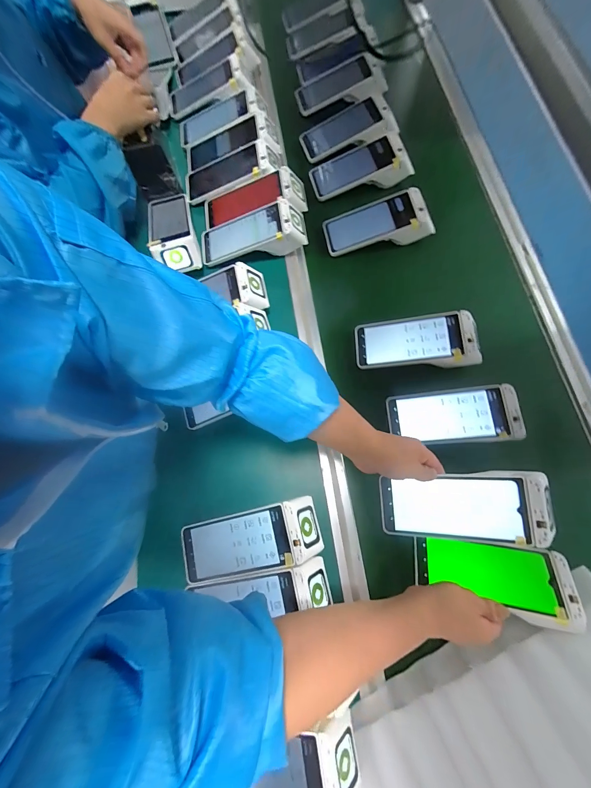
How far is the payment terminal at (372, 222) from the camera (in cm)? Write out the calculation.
Endpoints: (327, 248), (428, 209)
Actual size ≈ 20.8 cm
Apparent size = sqrt((428 - 327)^2 + (248 - 209)^2) = 108 px
Focal length ≈ 300 px
Depth = focal length * actual size / apparent size = 300 * 20.8 / 108 = 57.8 cm
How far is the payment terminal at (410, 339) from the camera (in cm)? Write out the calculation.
Endpoints: (355, 354), (478, 337)
Actual size ≈ 21.3 cm
Apparent size = sqrt((478 - 355)^2 + (354 - 337)^2) = 124 px
Depth = focal length * actual size / apparent size = 300 * 21.3 / 124 = 51.5 cm
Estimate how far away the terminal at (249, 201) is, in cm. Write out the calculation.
Endpoints: (205, 207), (305, 190)
Actual size ≈ 20.3 cm
Apparent size = sqrt((305 - 205)^2 + (207 - 190)^2) = 101 px
Depth = focal length * actual size / apparent size = 300 * 20.3 / 101 = 60.3 cm
